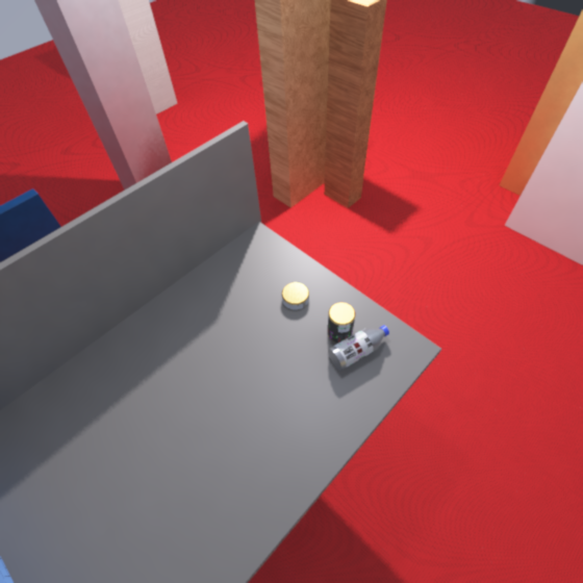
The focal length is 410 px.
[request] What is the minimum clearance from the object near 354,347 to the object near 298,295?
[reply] ~17.4 centimeters
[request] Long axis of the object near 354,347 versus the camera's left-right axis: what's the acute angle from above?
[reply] ~31 deg
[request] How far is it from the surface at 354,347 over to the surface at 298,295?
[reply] ~25.1 centimeters
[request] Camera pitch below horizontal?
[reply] ~54 deg
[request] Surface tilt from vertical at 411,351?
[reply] ~90 deg
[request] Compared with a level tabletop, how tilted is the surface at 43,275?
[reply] ~90 deg
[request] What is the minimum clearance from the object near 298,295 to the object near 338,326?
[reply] ~10.0 centimeters
